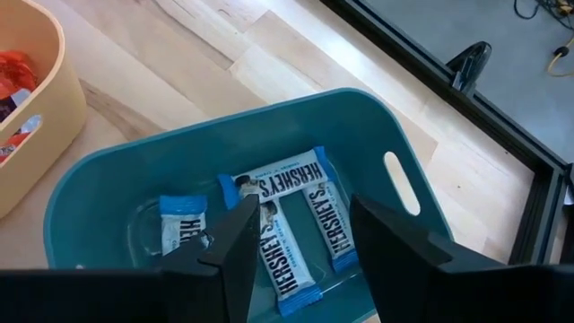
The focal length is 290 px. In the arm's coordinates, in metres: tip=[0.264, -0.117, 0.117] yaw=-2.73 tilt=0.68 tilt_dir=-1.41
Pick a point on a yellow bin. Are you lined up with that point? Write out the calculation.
Yellow bin: pixel (30, 28)
Going straight down, the gripper lands at: (268, 230)
Gap right in the image ≈ -0.154 m
Gap up in the image ≈ 0.112 m
Image right, in the arm's axes = (cos(yaw), sin(yaw)) = (cos(-2.73), sin(-2.73)) = (-0.916, -0.400)
Image up, in the arm's axes = (-sin(yaw), cos(yaw)) = (0.400, -0.916)
Move = gap right · image right + gap up · image up = -0.154 · (-0.916, -0.400) + 0.112 · (0.400, -0.916) = (0.186, -0.041) m
New position = tip + move = (0.264, -0.117) + (0.186, -0.041) = (0.450, -0.158) m
Length of the move = √(0.186² + (-0.041)²) = 0.190 m
Lined up (within 0.02 m)? 0.190 ≥ 0.02, so no
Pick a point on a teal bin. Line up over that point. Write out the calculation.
Teal bin: pixel (102, 222)
Going straight down, the gripper lands at: (268, 230)
Gap right in the image ≈ -0.103 m
Gap up in the image ≈ 0.000 m
Image right, in the arm's axes = (cos(yaw), sin(yaw)) = (cos(-2.73), sin(-2.73)) = (-0.916, -0.400)
Image up, in the arm's axes = (-sin(yaw), cos(yaw)) = (0.400, -0.916)
Move = gap right · image right + gap up · image up = -0.103 · (-0.916, -0.400) + 0.000 · (0.400, -0.916) = (0.094, 0.041) m
New position = tip + move = (0.264, -0.117) + (0.094, 0.041) = (0.358, -0.076) m
Length of the move = √(0.094² + 0.041²) = 0.103 m
Lined up before the move (within 0.02 m)? 0.103 ≥ 0.02, so no
